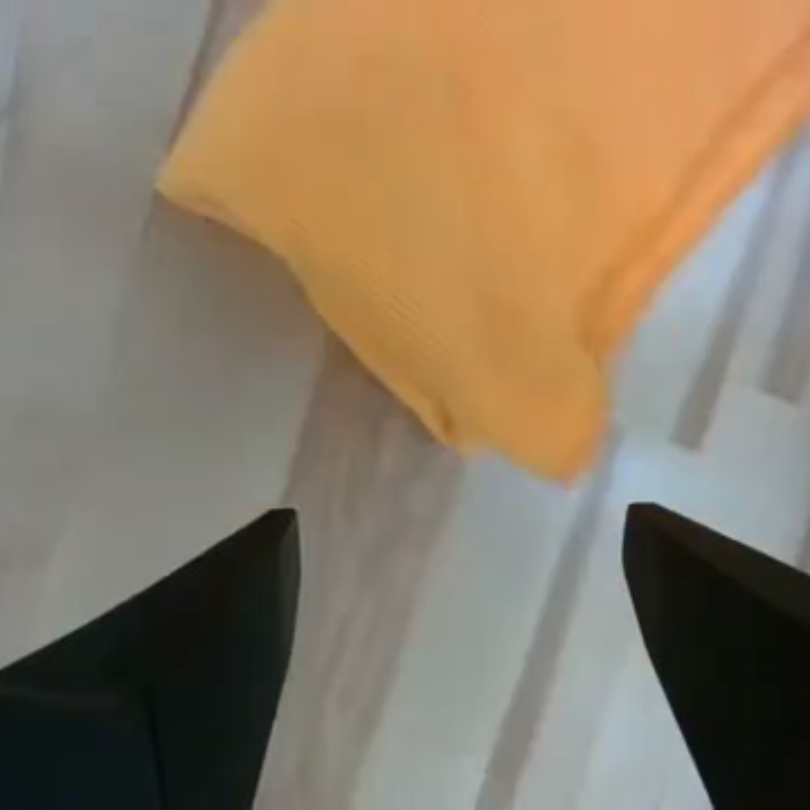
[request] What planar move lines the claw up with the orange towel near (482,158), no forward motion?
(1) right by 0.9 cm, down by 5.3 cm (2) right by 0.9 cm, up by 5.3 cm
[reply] 2
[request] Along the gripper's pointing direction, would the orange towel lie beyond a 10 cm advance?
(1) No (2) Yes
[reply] 1
